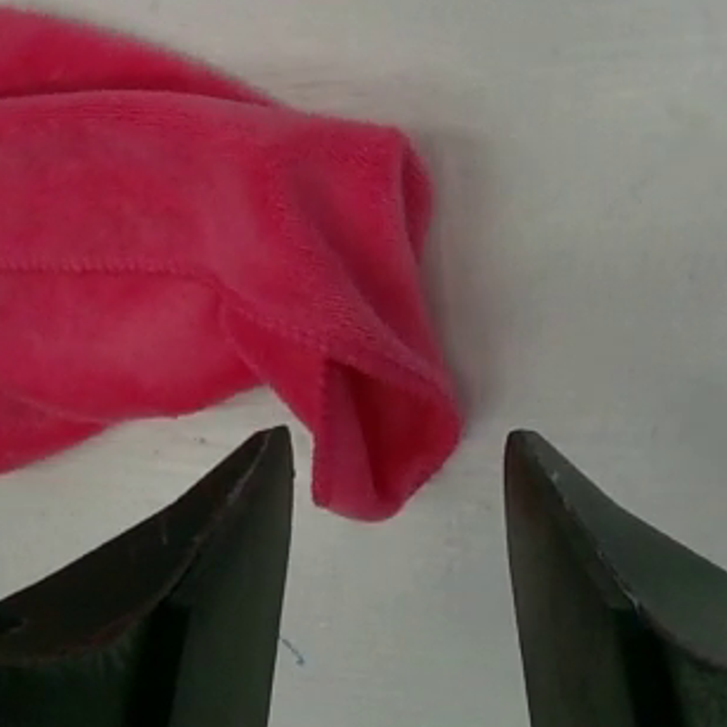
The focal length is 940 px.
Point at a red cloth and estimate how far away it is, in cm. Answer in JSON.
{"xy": [88, 233], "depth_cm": 27.0}
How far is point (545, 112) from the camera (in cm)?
23.8
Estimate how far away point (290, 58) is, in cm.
26.0
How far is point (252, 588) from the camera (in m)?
0.11
